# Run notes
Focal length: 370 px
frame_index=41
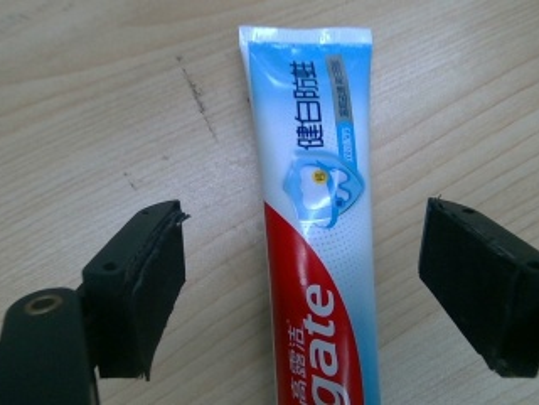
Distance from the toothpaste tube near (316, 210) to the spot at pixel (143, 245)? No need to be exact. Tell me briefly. ~7cm
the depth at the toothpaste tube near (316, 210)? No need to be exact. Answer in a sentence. That's 13cm.
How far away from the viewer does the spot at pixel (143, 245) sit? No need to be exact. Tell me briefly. 8cm or so.
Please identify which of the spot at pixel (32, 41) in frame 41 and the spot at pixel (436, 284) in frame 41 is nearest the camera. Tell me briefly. The spot at pixel (436, 284) in frame 41, it seems.
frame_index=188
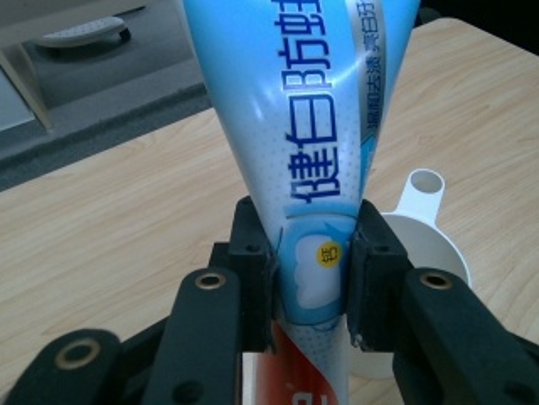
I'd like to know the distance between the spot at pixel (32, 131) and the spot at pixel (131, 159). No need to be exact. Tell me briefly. roughly 119cm
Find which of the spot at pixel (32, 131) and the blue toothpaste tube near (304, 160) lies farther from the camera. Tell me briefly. Looks like the spot at pixel (32, 131).
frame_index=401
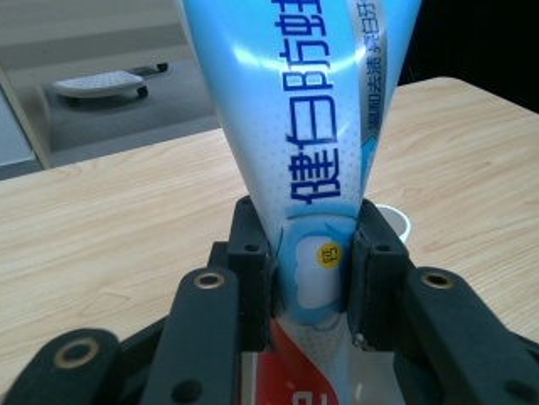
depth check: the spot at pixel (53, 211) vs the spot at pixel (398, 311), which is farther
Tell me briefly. Farther: the spot at pixel (53, 211)
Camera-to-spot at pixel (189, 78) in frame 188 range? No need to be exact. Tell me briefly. Roughly 153cm.
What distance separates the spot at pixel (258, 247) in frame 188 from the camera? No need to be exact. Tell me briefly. 8cm or so.
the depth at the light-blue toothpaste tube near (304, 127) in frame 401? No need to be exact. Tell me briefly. Somewhere near 8cm.
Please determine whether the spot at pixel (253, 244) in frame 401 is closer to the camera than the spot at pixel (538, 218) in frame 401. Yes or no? yes
